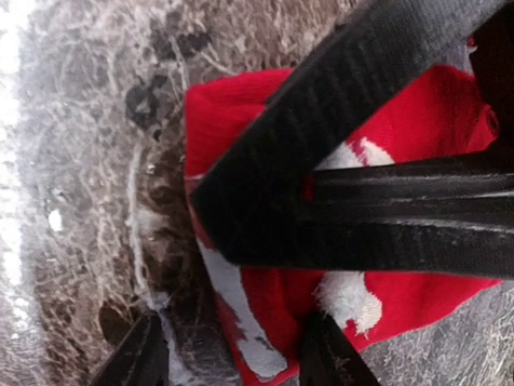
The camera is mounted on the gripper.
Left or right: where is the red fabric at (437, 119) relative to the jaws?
right
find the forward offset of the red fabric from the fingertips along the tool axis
approx. 1.5 inches
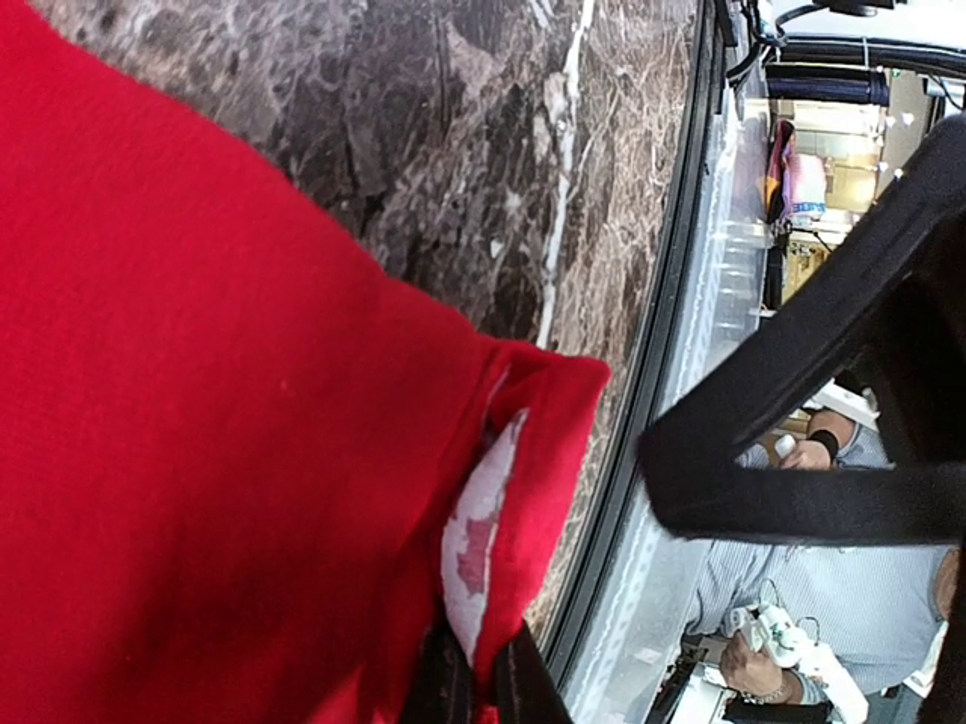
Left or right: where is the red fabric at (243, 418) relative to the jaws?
left
